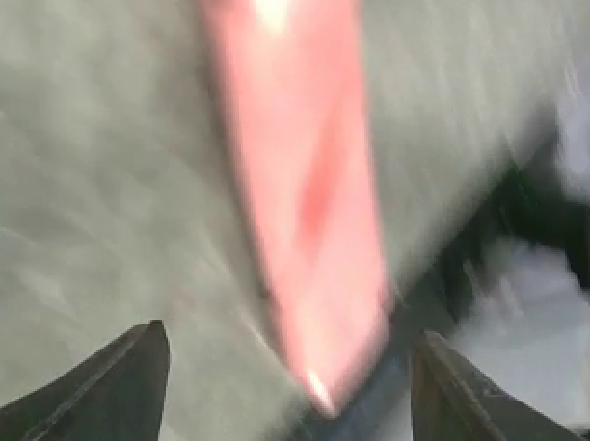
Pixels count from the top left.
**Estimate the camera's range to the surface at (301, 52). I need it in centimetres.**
31.6

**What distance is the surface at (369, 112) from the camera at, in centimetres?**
41.6

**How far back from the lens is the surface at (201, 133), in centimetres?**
32.1

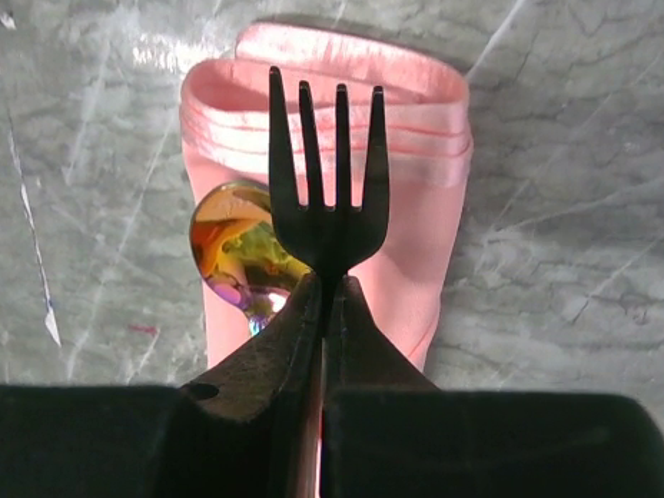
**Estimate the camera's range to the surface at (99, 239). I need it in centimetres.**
23.0

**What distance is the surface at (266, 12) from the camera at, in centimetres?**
16.2

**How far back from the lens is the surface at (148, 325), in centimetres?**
24.9

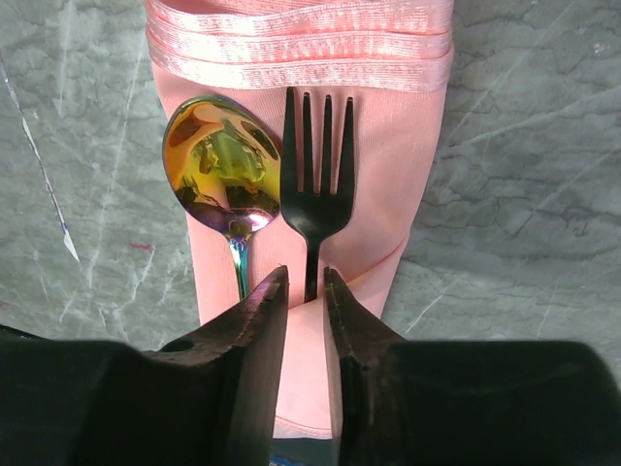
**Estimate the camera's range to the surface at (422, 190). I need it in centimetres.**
13.5

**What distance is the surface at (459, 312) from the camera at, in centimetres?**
16.8

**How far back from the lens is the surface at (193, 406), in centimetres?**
5.4

